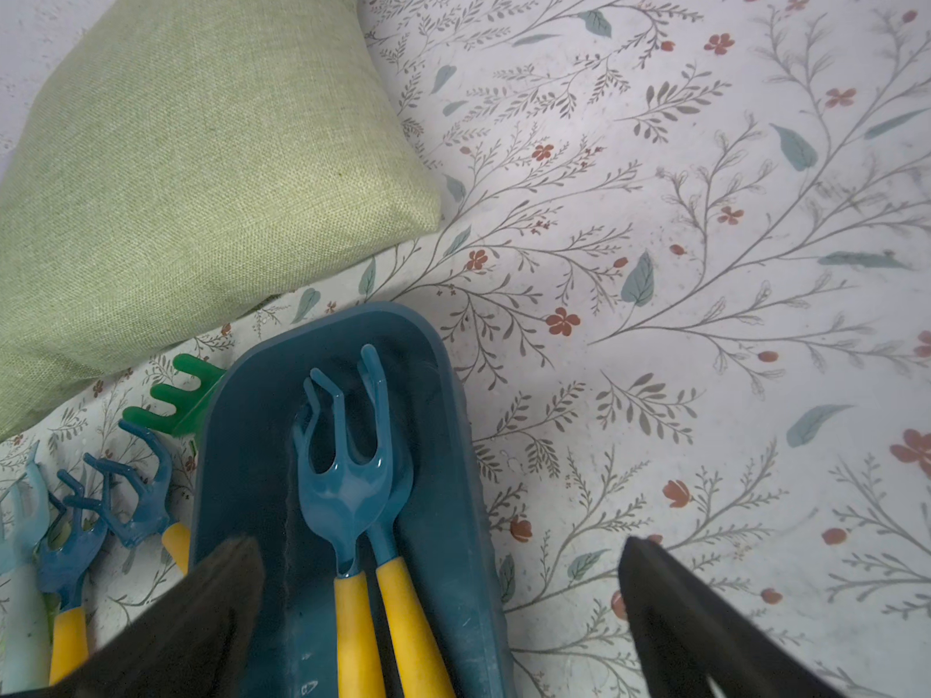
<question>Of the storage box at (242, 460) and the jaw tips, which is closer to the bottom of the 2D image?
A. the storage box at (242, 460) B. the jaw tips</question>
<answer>B</answer>
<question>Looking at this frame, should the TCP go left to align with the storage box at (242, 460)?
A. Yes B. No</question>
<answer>A</answer>
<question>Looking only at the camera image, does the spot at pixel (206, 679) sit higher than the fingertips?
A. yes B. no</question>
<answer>B</answer>
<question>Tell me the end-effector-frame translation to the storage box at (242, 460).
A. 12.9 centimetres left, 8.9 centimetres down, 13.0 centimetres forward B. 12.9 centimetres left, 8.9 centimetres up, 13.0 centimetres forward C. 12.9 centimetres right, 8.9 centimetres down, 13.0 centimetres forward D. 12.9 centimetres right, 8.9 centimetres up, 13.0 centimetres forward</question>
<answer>A</answer>
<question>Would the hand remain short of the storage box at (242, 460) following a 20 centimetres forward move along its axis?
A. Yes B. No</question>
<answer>B</answer>
